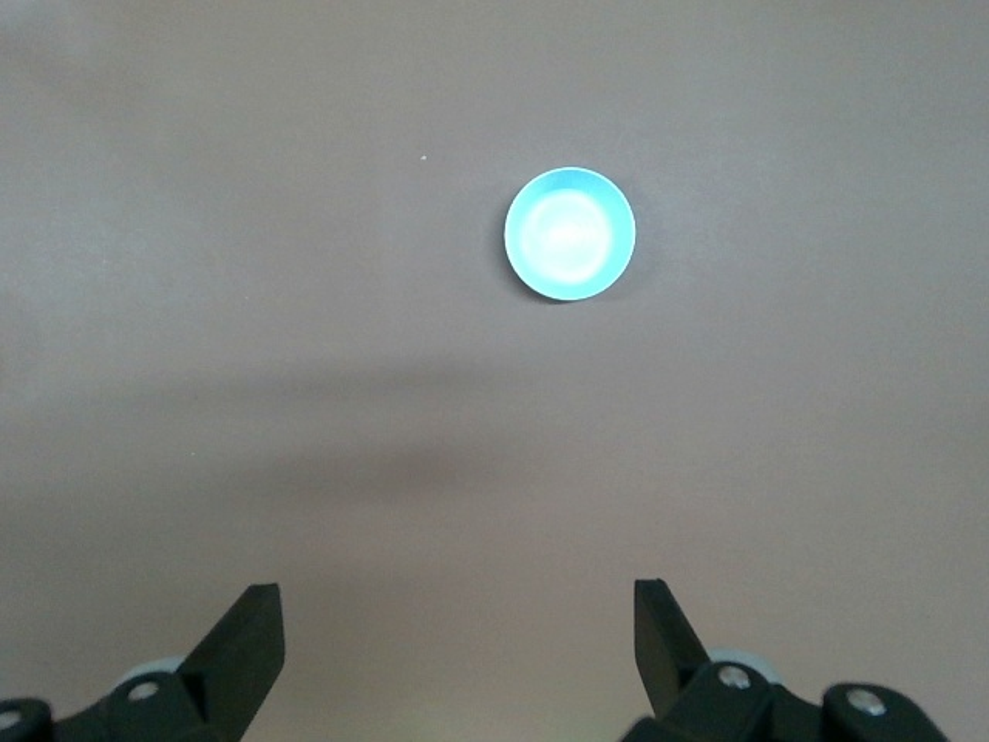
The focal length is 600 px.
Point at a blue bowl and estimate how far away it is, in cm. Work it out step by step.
Position in the image: (572, 223)
Edges: (569, 167), (569, 300)
Apparent size = 300 − 167 = 133 px
Real size ≈ 12.5 cm
Distance from the camera = focal length × real size / apparent size = 600 × 12.5 / 133 = 56.4 cm
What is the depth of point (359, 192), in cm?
58.7
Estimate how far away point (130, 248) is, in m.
0.600
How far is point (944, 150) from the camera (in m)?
0.570
